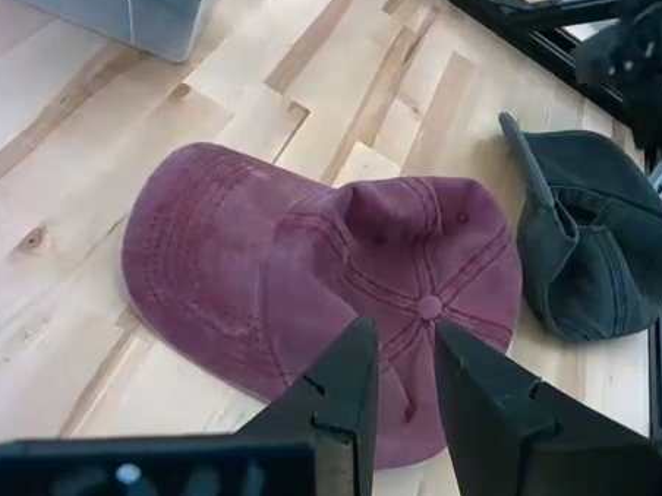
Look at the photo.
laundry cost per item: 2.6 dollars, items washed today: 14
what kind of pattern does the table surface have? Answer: it has pale wood planks with darker brown grain streaks and a few knots.
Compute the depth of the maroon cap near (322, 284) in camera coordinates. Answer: 278 millimeters
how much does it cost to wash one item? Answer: it costs 2.6 dollars per item.
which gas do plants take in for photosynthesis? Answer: carbon dioxide
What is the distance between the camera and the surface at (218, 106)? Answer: 378 millimeters
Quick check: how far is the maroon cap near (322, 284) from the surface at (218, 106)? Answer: 184 millimeters
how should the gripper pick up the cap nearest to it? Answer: pinch a fold of fabric gently
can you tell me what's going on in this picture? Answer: a dark gripper is reaching over a maroon baseball cap on a wooden surface, with another dark cap off to the right and part of a clear plastic bin at the top left.
